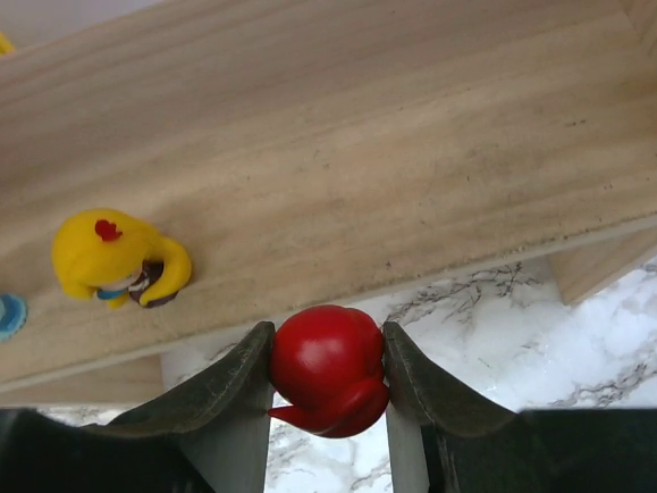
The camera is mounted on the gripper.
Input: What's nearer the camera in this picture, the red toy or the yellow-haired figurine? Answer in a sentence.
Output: Of the red toy and the yellow-haired figurine, the shallower in depth is the red toy.
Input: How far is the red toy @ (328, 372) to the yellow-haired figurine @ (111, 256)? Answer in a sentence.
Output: The yellow-haired figurine @ (111, 256) lies at a distance from the red toy @ (328, 372) of about 9.5 centimeters.
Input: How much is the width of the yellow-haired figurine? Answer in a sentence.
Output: The real-world width of the yellow-haired figurine is close to 5.3 centimeters.
